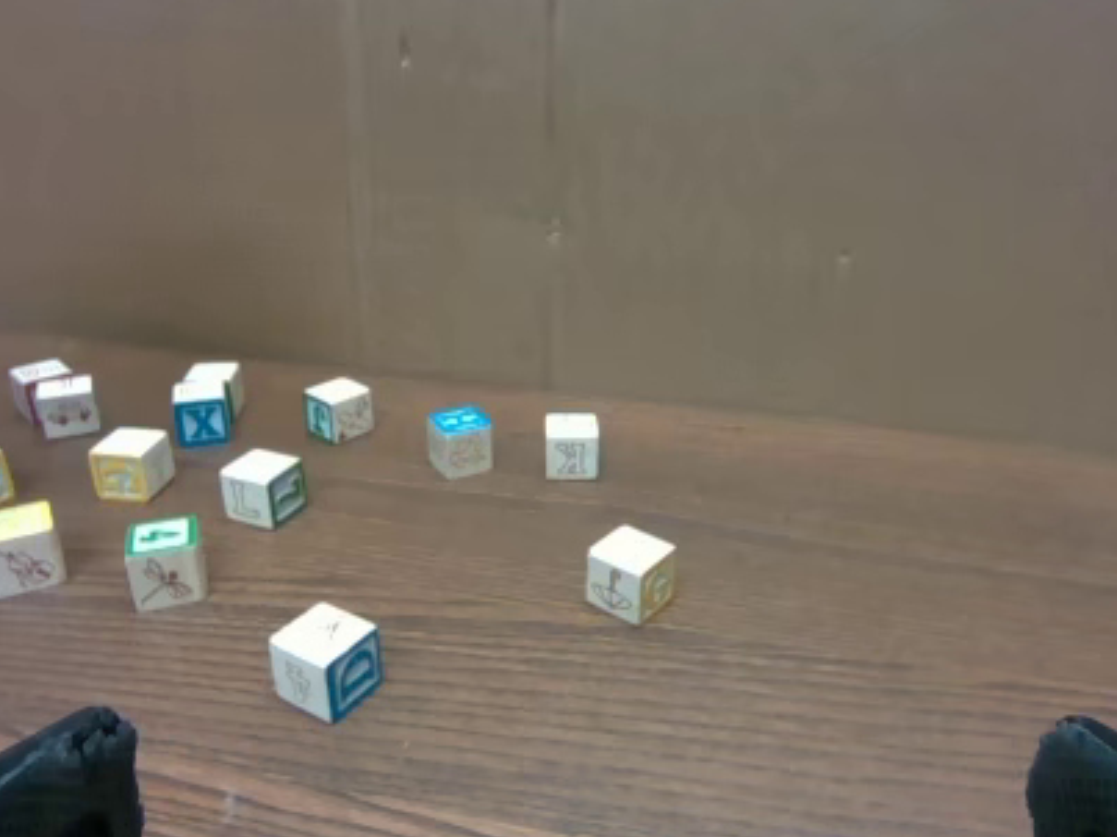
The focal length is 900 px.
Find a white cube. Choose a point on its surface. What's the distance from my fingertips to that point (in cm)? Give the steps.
Where the fingertips would meet: pixel (602, 761), depth ≈ 9.5 cm
White cube: pixel (627, 558), depth ≈ 40.6 cm
Forward = object depth − fingertip depth = 40.6 − 9.5 = 31.1 cm
Right of the fingertips ≈ 1.1 cm
Down from the fingertips ≈ 2.2 cm
Total distance = √(forward² + right² + down²) = √(31.1² + 1.1² + 2.2²) = 31.2 cm
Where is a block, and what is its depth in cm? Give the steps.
Pixel: (325, 655)
Edge pixels: (275, 631), (374, 687)
Size in pixels = √((374 − 275)² + (687 − 631)²) = 114 px
Physical size ≈ 4.4 cm
Distance from the camera = focal length × physical size ÷ size in pixels = 900 × 4.4 ÷ 114 = 34.7 cm
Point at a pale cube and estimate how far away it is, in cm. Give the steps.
Pixel: (18, 536)
Edge pixels: (9, 507), (29, 590)
Size in pixels = √((29 − 9)² + (590 − 507)²) = 85 px
Physical size ≈ 4.0 cm
Distance from the camera = focal length × physical size ÷ size in pixels = 900 × 4.0 ÷ 85 = 42.4 cm
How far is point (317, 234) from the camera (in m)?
0.65
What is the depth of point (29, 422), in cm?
57.9
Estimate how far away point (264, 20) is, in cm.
59.5
